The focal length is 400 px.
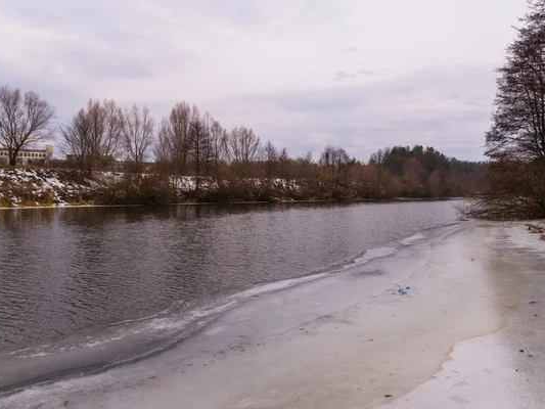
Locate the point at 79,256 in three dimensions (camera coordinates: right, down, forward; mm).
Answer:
(-7311, 1955, 15296)

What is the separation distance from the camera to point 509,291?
8.83 m

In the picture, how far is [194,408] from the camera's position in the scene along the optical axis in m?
4.44

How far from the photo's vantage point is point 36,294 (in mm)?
10108

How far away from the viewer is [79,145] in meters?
57.8

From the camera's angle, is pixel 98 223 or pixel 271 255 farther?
pixel 98 223

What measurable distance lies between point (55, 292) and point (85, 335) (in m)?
3.50

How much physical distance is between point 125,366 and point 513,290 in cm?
815

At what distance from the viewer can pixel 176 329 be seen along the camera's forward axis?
7657 millimetres

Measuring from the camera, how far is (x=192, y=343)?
6.90 metres

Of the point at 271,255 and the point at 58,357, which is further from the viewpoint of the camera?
the point at 271,255

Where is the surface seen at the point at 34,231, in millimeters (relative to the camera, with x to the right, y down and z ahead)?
(-13246, 1508, 22521)

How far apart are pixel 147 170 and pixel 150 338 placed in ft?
176

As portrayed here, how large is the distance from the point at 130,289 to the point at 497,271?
10.1 metres

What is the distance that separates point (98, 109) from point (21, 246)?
49582mm

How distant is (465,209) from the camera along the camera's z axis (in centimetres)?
3361

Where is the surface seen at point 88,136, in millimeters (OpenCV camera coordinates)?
(-26847, -9920, 58958)

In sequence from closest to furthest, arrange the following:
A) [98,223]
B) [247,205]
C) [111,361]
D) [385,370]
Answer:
[385,370]
[111,361]
[98,223]
[247,205]

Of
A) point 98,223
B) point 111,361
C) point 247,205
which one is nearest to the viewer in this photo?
point 111,361

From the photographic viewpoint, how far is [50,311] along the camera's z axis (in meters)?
8.90

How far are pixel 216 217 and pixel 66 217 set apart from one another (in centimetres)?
1172

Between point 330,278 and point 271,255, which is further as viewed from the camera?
point 271,255

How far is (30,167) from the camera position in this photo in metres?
52.3
